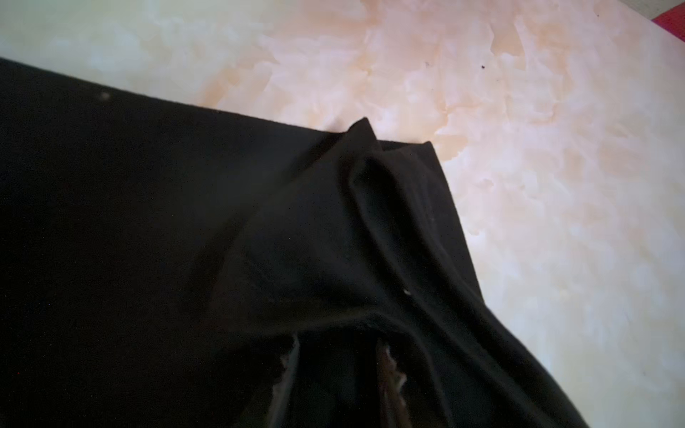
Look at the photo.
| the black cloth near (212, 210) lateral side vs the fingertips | left |
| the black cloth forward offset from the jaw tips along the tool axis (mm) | 34 |
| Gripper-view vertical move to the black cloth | up |
